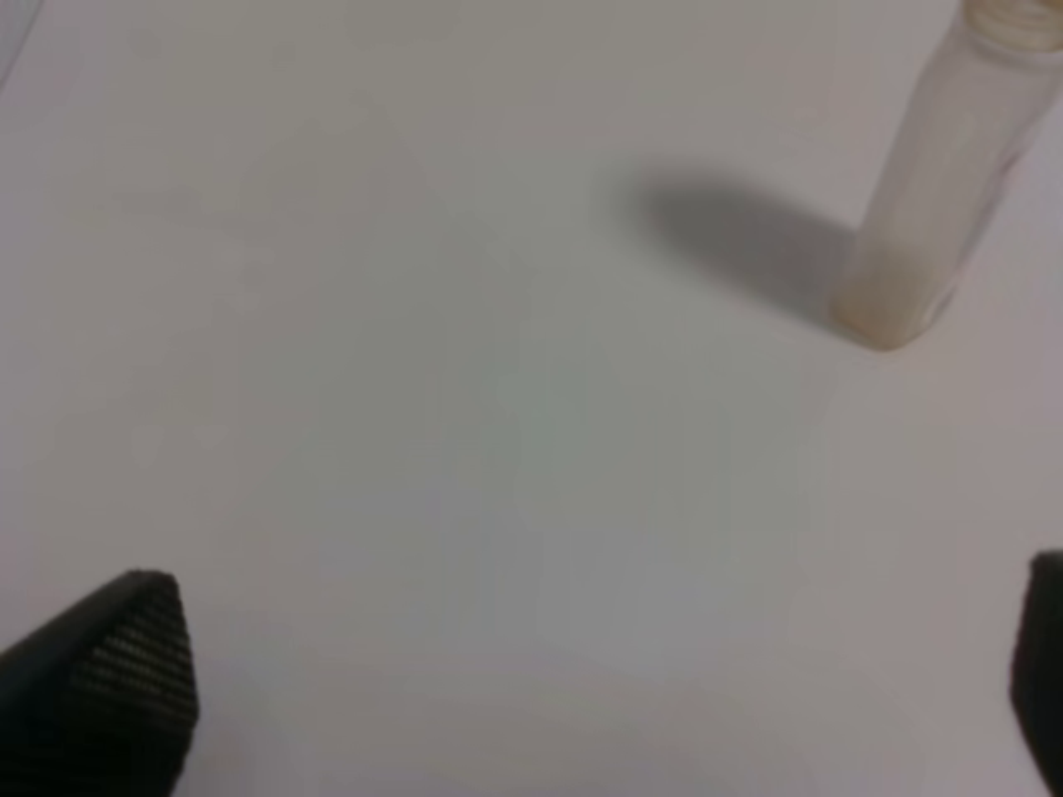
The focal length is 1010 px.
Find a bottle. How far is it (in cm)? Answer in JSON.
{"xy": [939, 185], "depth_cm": 34.0}
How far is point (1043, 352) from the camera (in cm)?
39.2
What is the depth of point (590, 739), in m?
0.291
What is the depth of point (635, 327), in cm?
39.7
